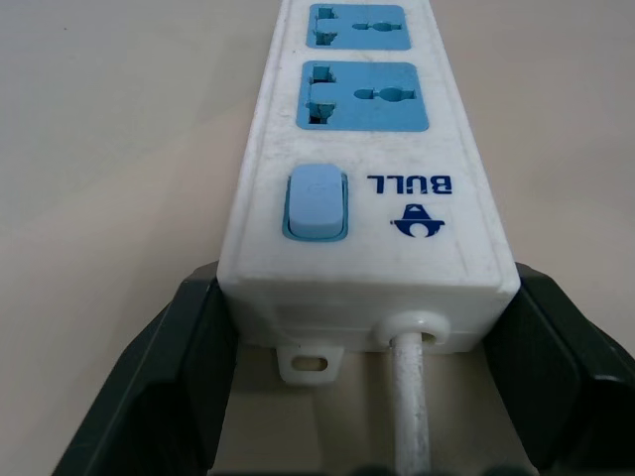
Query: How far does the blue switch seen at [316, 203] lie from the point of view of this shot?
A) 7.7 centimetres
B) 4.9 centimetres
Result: A)
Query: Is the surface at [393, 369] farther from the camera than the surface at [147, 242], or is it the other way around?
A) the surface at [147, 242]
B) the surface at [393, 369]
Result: A)
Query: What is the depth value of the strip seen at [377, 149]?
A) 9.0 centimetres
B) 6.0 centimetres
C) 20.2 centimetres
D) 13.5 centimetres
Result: A)
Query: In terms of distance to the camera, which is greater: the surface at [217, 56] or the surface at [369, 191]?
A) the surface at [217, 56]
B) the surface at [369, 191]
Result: A)
